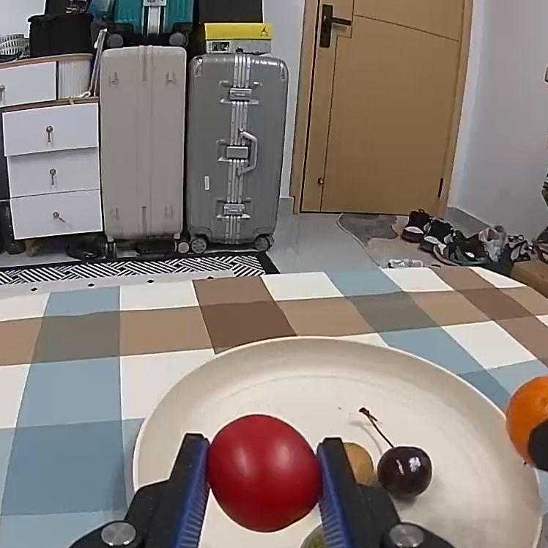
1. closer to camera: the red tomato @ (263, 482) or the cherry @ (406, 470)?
The red tomato is closest.
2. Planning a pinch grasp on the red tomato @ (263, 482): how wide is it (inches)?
Looks like 1.1 in.
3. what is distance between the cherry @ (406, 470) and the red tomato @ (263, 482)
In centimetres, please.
Roughly 11.6 cm.
